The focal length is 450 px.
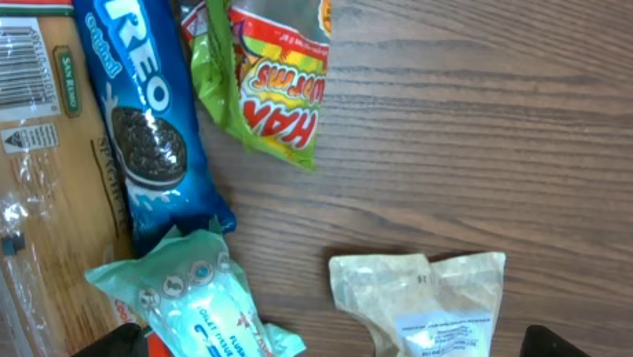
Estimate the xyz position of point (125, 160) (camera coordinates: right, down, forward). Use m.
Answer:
(-0.100, -0.009, 0.238)

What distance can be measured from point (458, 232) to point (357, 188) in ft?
0.28

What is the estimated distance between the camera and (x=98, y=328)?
238 millimetres

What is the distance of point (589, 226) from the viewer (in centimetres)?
34.8

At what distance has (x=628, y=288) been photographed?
369 mm

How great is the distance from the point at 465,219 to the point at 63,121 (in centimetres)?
26.1

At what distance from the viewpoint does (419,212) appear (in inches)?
12.39

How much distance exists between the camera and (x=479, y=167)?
12.52 inches

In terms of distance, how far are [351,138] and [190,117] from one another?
103 mm

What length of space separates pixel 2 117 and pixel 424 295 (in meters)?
0.27

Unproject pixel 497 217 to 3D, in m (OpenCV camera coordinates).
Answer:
(0.135, 0.029, 0.329)

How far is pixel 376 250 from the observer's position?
0.31 meters

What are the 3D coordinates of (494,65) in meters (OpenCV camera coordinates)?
(0.123, -0.078, 0.306)

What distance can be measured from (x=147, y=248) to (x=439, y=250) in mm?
199

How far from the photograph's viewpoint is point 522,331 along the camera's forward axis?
1.163ft

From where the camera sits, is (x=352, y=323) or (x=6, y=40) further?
(x=352, y=323)

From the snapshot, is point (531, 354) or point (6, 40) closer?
point (531, 354)

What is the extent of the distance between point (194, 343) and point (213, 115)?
0.13m

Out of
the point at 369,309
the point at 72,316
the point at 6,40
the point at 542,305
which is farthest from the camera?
the point at 542,305

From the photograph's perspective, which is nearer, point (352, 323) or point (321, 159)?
point (321, 159)

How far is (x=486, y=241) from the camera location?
331mm

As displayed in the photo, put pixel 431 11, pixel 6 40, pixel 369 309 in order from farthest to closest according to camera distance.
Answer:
pixel 369 309
pixel 431 11
pixel 6 40

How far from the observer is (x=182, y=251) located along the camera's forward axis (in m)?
0.24
